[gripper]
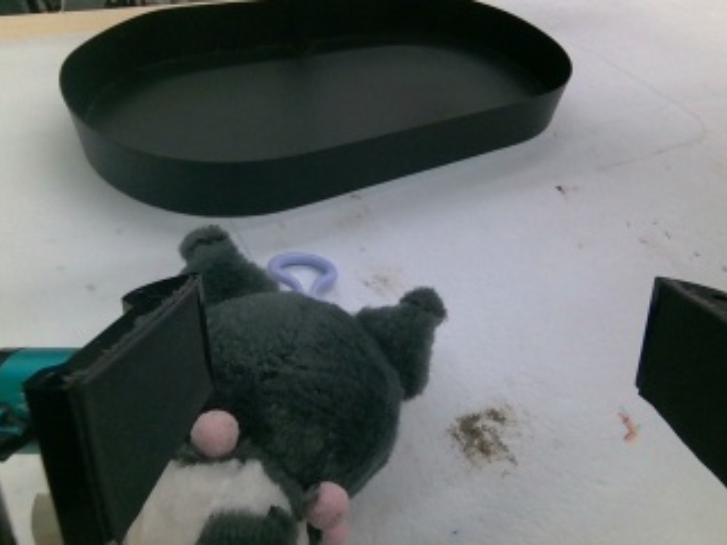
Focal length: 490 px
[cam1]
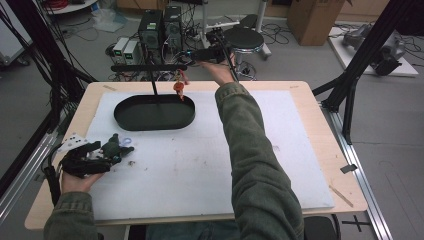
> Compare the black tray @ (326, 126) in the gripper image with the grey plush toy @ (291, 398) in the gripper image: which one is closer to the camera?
grey plush toy
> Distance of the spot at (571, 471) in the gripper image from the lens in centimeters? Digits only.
16.4
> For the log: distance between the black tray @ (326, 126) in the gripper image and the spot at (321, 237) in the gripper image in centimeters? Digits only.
8.9
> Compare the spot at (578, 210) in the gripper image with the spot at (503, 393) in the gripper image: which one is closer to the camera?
spot at (503, 393) in the gripper image
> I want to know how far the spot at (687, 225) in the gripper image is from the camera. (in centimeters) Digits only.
26.2
